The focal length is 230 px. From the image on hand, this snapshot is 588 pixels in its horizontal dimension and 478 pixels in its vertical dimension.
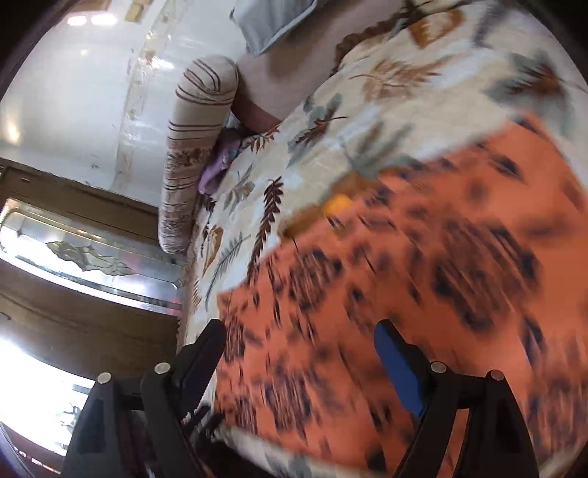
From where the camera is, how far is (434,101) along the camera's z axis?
182mm

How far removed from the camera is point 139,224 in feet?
3.399

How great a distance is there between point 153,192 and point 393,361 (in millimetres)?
1439

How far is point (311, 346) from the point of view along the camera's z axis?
0.664ft

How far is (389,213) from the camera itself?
0.186 meters

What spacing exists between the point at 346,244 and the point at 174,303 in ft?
3.709

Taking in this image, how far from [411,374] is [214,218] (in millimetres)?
680

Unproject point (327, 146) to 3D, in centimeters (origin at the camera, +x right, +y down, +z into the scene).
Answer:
(4.7, -17.3, 31.9)

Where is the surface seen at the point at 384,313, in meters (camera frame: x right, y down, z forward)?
(0.066, 0.042, 0.158)

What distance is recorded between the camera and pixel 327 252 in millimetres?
236

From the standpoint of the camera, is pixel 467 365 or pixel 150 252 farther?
pixel 150 252

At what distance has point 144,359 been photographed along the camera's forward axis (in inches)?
33.40

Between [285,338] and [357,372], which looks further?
[285,338]

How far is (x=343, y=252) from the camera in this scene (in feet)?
0.716

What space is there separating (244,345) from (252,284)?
0.092 meters

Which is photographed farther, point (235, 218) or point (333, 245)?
point (235, 218)

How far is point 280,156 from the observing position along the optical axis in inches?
17.59

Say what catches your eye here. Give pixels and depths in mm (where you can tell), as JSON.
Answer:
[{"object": "garment", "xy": [422, 275], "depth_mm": 146}, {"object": "mirrored wooden cabinet", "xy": [85, 257]}]
